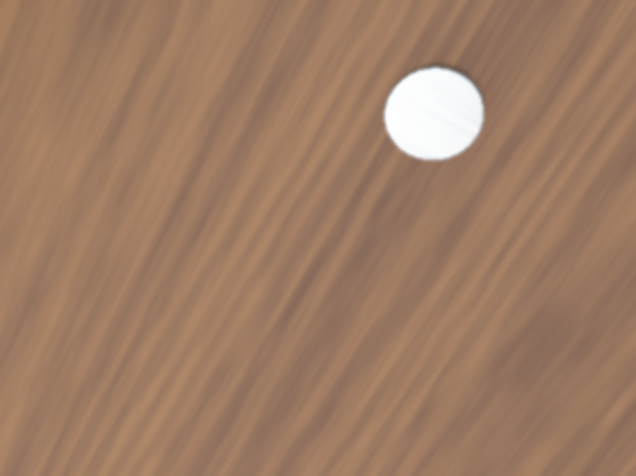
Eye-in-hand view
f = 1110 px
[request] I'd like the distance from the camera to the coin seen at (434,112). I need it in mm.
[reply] The coin seen at (434,112) sits about 248 mm away.
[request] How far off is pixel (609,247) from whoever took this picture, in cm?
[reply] Roughly 26.6 cm.
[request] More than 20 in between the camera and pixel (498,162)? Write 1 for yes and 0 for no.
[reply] 0
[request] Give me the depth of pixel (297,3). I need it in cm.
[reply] Looks like 23.9 cm.
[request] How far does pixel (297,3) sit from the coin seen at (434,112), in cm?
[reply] Approximately 3.9 cm.
